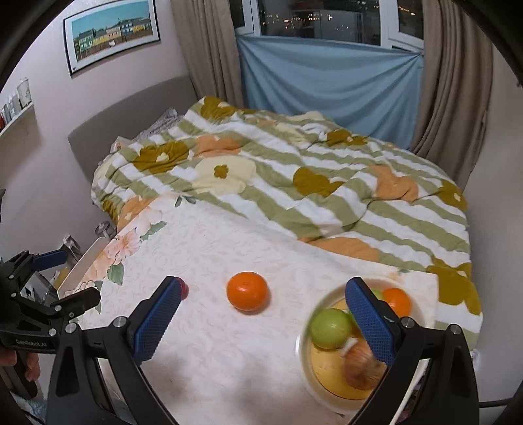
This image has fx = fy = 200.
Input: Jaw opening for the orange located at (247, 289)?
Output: 5.8 cm
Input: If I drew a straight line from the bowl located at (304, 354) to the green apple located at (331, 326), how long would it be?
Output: 5.1 cm
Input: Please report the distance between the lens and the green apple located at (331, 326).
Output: 20.2 cm
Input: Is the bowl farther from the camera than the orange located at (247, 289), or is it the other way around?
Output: The orange
